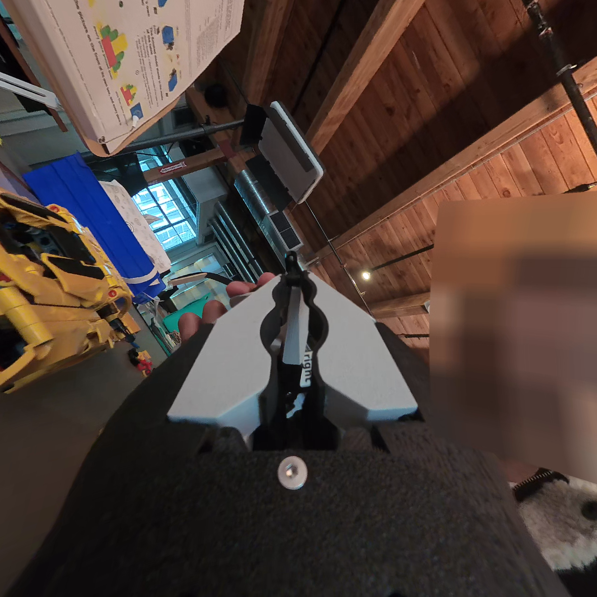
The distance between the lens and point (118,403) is 0.25 meters.
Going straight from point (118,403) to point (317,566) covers 0.28 meters.
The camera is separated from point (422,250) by 3.02 meters.
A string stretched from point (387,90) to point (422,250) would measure 1.69 meters.
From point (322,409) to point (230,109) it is 5.77 meters.
